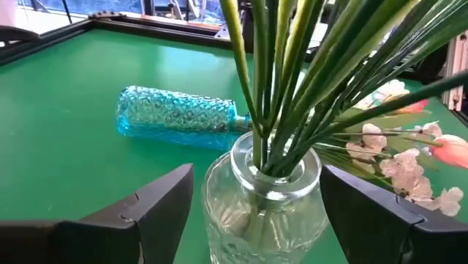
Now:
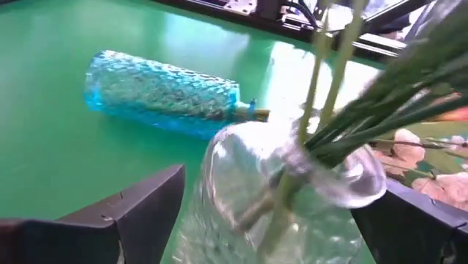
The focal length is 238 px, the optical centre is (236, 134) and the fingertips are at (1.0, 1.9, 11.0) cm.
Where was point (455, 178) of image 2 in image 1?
[406, 154]
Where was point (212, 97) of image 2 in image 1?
[215, 114]
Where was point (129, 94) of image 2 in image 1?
[150, 118]
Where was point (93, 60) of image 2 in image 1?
[121, 95]
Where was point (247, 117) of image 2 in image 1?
[244, 127]
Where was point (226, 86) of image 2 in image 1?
[225, 105]
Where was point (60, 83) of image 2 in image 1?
[90, 115]
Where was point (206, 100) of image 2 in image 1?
[211, 116]
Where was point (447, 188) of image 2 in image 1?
[401, 163]
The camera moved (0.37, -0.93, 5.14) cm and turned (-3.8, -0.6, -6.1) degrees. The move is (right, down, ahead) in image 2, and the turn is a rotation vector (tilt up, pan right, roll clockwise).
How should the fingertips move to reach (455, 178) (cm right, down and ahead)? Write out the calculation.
Match in image 1: (406, 154)
Lens distortion: small
With the camera's turn undone = (406, 154) rotated by (3.8, 0.6, 6.1) degrees = (407, 156)
Parallax in x = 407 − 455 = -48 px
Pixels from centre = 407 − 236 = 171 px
Depth = (focal length × move right − pixels from centre × move ahead) / parallax = (238 × 0.37 − 171 × 5.14) / (-48) = (88.06 − 878.94) / (-48) = -790.88 / (-48) = 16.5 cm
Right of the camera ≈ 15.4 cm
Down from the camera ≈ 3.1 cm
Offset = (right, down, depth) − fingertips = (15.4, 3.1, 16.5) − (1.0, 1.9, 11.0) = (14.4, 1.2, 5.5) cm
Between the fingers? no
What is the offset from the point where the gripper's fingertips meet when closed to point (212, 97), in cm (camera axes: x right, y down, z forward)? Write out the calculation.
Match in image 1: (215, 114)
Lens distortion: small
With the camera's turn undone = (215, 114) rotated by (3.8, 0.6, 6.1) degrees = (220, 96)
Parallax in x = 220 − 212 = 8 px, too small to triangulate
Depth by eye ≈ 18.8 cm
Right of the camera = (x − centre x) × depth / focal length = (212 − 236) × 18.8 / 238 = -1.9 cm
Down from the camera = (y − centre y) × depth / focal length = (97 − 134) × 18.8 / 238 = -2.9 cm
Offset = (right, down, depth) − fingertips = (-1.9, -2.9, 18.8) − (1.0, 1.9, 11.0) = (-2.9, -4.8, 7.8) cm
Between the fingers? no
